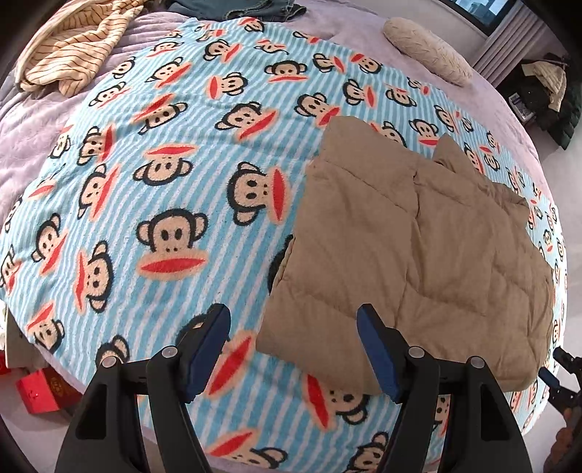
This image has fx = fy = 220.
[request] Which is further into the scene, the tan quilted garment at pixel (418, 247) or point (260, 434)?
A: the tan quilted garment at pixel (418, 247)
B: point (260, 434)
[reply] A: the tan quilted garment at pixel (418, 247)
[request] How far off is the monkey blanket at pixel (163, 181) from whoever took this picture?
A: 304 millimetres
B: 426 millimetres
C: 217 millimetres
[reply] C: 217 millimetres
[request] which one is more distant point (298, 60) or point (126, 308)
A: point (126, 308)
B: point (298, 60)
[reply] B: point (298, 60)
[request] Estimate the distance from the camera to point (258, 63).
A: 291 millimetres
B: 137 millimetres
[reply] A: 291 millimetres
[request] How far off is the tan quilted garment at pixel (418, 247) from the monkey blanket at pixel (163, 181)?
A: 180 millimetres
B: 460 millimetres
C: 734 millimetres
D: 288 millimetres
[reply] D: 288 millimetres
[request] Let me know the depth of point (220, 277).
A: 204 millimetres
B: 126 millimetres
[reply] A: 204 millimetres
[request] Taking depth into account, what's the distance between point (126, 308) and point (298, 60)?
A: 234 millimetres
B: 117 millimetres
C: 468 millimetres
[reply] C: 468 millimetres
